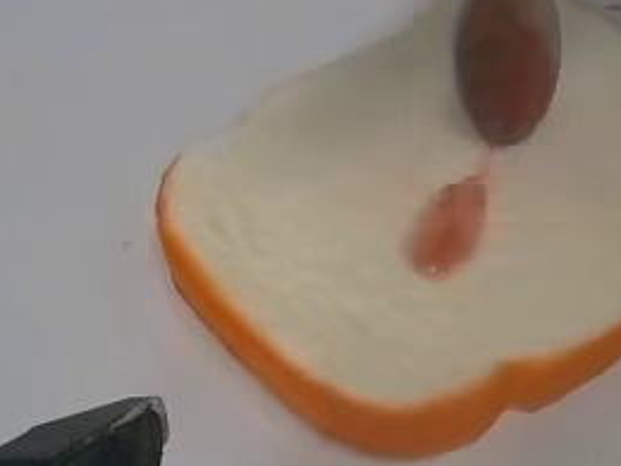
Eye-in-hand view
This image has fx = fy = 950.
The spot at pixel column 433, row 369 is at a depth of 17 cm.
When the spot at pixel column 450, row 328 and the spot at pixel column 146, row 445 are compared by distance to the camera, the closer is the spot at pixel column 146, row 445.
Comparing how far the spot at pixel column 323, row 127 and the spot at pixel column 199, row 369 are from the camera, the nearer is the spot at pixel column 199, row 369.
The distance between the camera and the spot at pixel column 204, row 256 comes out to 20 cm.
The distance from the camera to the spot at pixel column 314, row 433 is 18 cm.
In the real scene, the spot at pixel column 433, row 369 and the spot at pixel column 199, row 369 are separated by 5 cm, point to point.
